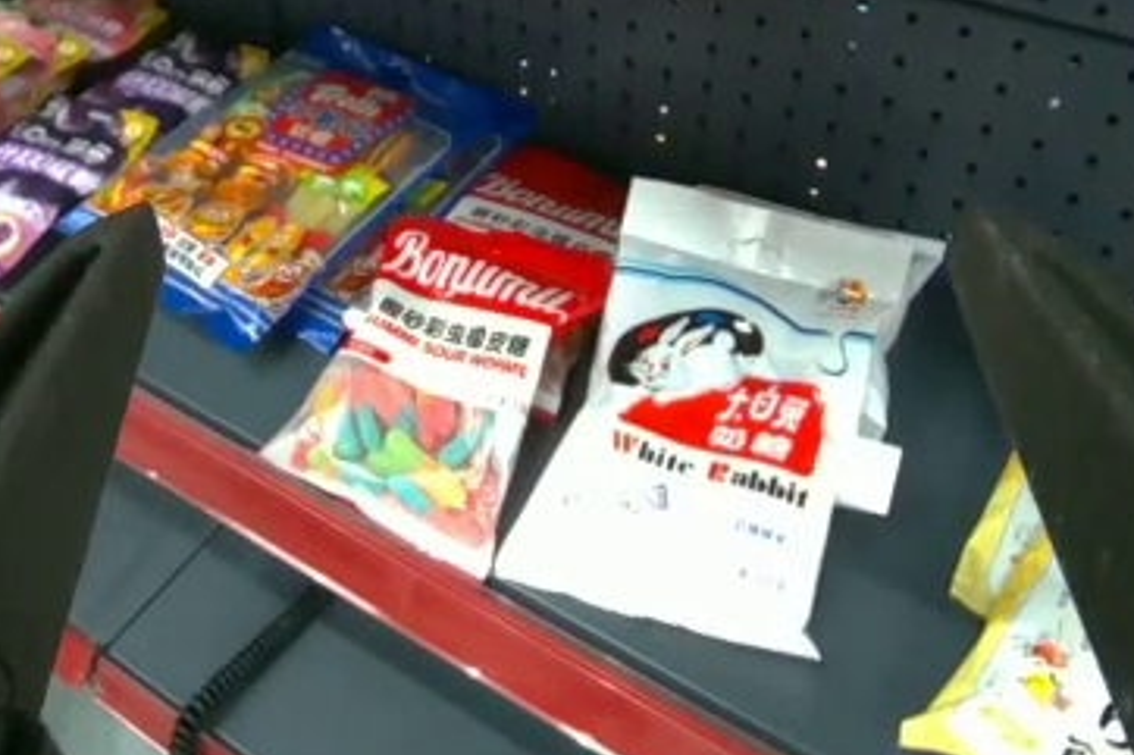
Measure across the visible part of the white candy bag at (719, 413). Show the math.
True size: about 13.7 cm
Opposite edges: (592, 376), (887, 462)
Apparent size = sqrt((887 - 592)^2 + (462 - 376)^2) = 307 px
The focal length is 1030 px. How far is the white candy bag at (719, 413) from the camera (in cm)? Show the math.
Depth = focal length * true size / apparent size = 1030 * 13.7 / 307 = 46.0 cm
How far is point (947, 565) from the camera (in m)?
0.460
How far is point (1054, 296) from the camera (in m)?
0.106
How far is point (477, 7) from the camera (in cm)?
63.1
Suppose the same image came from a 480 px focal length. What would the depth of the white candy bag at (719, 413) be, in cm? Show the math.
Depth = focal length * true size / apparent size = 480 * 13.7 / 307 = 21.4 cm
